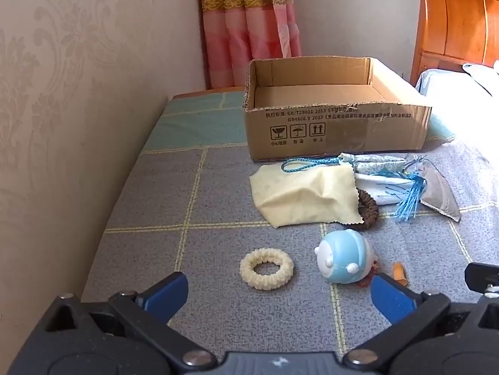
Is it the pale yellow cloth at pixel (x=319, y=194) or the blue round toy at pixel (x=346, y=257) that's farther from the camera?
pale yellow cloth
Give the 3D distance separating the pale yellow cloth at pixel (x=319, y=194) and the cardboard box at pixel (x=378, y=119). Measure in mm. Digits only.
141
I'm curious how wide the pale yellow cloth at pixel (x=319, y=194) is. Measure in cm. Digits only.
6
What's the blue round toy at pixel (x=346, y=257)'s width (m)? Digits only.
0.05
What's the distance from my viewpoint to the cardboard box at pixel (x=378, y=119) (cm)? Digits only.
33
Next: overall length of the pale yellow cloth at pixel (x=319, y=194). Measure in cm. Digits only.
11
